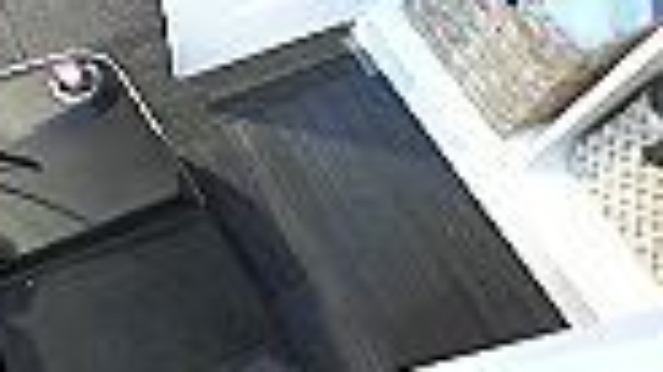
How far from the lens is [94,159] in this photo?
492 millimetres

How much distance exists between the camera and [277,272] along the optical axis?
29.51 inches

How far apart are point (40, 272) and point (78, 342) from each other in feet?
0.27

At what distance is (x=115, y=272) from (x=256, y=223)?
1.054 ft

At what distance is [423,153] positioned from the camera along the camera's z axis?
0.90 meters

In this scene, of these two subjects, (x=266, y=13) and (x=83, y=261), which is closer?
(x=83, y=261)

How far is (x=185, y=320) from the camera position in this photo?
1.563ft

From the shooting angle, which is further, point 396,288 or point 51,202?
point 396,288

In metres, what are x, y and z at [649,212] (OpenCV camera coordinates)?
(0.449, 0.040, 0.728)

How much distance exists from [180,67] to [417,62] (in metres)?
0.41

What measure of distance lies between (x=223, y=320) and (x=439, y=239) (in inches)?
17.75

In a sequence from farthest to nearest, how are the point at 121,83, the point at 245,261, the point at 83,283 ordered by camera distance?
the point at 245,261 → the point at 121,83 → the point at 83,283

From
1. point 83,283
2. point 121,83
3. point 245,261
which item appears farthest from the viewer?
point 245,261

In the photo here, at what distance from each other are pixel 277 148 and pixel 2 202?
0.47 metres

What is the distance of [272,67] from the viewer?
35.91 inches

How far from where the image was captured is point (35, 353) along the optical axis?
40.5cm

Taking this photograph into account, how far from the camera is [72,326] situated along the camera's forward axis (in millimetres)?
429

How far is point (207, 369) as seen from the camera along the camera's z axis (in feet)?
1.51

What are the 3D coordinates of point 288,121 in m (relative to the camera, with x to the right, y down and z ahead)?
(-0.081, -0.119, 0.870)

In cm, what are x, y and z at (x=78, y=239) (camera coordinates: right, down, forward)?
(-25.9, 5.5, 45.3)

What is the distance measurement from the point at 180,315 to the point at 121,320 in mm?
60

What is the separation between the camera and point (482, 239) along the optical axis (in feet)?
2.76
